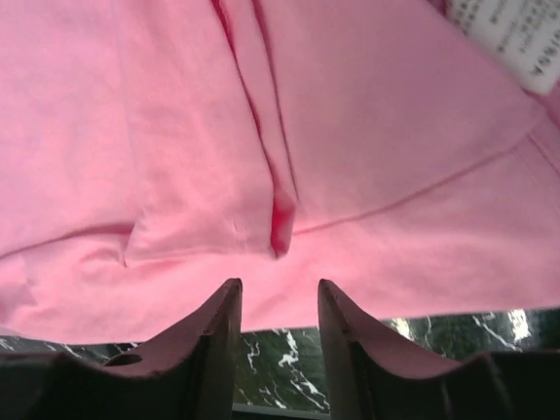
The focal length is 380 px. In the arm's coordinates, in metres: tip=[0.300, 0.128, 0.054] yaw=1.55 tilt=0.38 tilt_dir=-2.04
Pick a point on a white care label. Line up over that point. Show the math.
White care label: pixel (534, 36)
Spot straight below the gripper: (309, 225)
Gap right in the image ≈ 0.063 m
Gap up in the image ≈ 0.084 m
Image right, in the arm's axes = (cos(yaw), sin(yaw)) = (cos(1.55), sin(1.55)) = (0.021, 1.000)
Image up, in the arm's axes = (-sin(yaw), cos(yaw)) = (-1.000, 0.021)
Move = gap right × image right + gap up × image up = 0.063 × (0.021, 1.000) + 0.084 × (-1.000, 0.021) = (-0.083, 0.065) m
New position = tip + move = (0.300, 0.128) + (-0.083, 0.065) = (0.217, 0.193) m
Distance to move = √((-0.083)² + 0.065²) = 0.105 m
Lined up before moving (within 0.02 m)? 0.105 ≥ 0.02, so no
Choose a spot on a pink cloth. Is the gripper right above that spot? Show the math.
Pink cloth: pixel (166, 148)
Spot straight below the gripper: (309, 225)
Gap right in the image ≈ -0.069 m
Gap up in the image ≈ 0.030 m
Image right, in the arm's axes = (cos(yaw), sin(yaw)) = (cos(1.55), sin(1.55)) = (0.021, 1.000)
Image up, in the arm's axes = (-sin(yaw), cos(yaw)) = (-1.000, 0.021)
Move = gap right × image right + gap up × image up = -0.069 × (0.021, 1.000) + 0.030 × (-1.000, 0.021) = (-0.031, -0.068) m
New position = tip + move = (0.300, 0.128) + (-0.031, -0.068) = (0.269, 0.060) m
Distance to move = √((-0.031)² + (-0.068)²) = 0.075 m
Lined up (within 0.02 m)? 0.075 ≥ 0.02, so no
